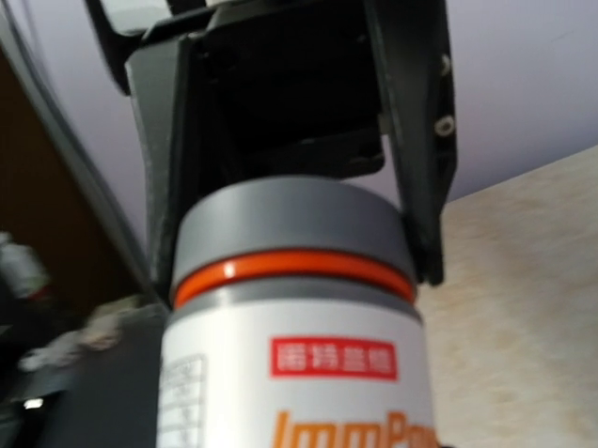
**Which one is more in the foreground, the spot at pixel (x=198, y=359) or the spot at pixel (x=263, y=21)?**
The spot at pixel (x=198, y=359).

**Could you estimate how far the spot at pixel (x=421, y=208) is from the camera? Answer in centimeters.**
~9.5 centimetres.

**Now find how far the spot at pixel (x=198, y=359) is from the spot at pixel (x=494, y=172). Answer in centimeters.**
~78.2 centimetres.

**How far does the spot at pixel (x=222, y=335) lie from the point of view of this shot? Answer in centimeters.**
~7.0 centimetres.

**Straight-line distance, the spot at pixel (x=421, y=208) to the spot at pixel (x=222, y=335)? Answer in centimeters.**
~4.9 centimetres.

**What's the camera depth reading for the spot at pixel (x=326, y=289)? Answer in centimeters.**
~7.3 centimetres.

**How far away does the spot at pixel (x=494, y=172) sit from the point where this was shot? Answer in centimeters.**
~76.7 centimetres.

